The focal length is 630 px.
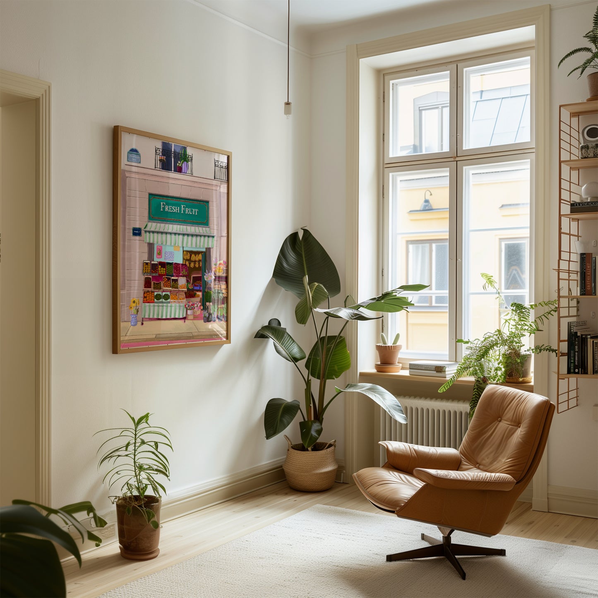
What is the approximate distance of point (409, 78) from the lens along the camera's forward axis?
15.4 ft

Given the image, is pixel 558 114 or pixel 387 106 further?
pixel 387 106

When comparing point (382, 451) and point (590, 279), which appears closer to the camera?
point (590, 279)

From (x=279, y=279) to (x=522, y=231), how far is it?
1.69 metres

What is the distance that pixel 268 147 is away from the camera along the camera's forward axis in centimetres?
435

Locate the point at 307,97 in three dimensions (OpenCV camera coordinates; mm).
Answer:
(66, -1517, 4734)

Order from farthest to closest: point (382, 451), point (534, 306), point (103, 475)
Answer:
point (382, 451), point (534, 306), point (103, 475)

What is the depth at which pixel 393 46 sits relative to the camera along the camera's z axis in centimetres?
439

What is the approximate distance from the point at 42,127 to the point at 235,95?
1487mm

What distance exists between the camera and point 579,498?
3721 millimetres

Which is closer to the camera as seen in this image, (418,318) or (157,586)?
(157,586)

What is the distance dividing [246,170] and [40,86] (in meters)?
1.53

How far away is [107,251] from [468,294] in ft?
8.32

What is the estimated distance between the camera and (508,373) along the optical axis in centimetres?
392

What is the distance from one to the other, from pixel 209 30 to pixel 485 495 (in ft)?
10.0

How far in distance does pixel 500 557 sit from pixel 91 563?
196 cm

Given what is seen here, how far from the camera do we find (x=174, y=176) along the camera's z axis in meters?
3.55

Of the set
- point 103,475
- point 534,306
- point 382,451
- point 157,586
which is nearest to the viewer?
point 157,586

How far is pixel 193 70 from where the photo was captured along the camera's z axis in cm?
373

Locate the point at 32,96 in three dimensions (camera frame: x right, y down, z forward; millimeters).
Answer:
(-1210, -922, 2855)

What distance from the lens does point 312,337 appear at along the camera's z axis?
185 inches

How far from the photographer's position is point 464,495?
8.96 ft

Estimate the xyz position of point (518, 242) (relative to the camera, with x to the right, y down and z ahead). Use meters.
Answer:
(1.51, -0.39, 4.31)
